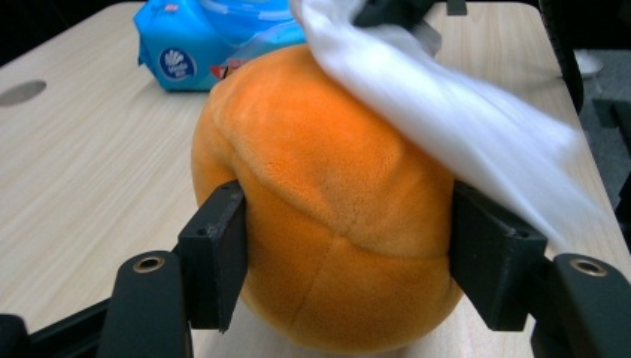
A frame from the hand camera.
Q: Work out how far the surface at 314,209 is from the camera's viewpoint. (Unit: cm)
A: 7.6
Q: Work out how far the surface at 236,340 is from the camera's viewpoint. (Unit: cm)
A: 15.1
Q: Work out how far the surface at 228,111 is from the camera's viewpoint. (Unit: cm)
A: 8.9
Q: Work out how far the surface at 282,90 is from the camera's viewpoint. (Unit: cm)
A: 8.4
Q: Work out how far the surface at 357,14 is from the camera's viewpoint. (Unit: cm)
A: 8.9
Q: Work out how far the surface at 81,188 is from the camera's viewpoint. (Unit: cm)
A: 23.1
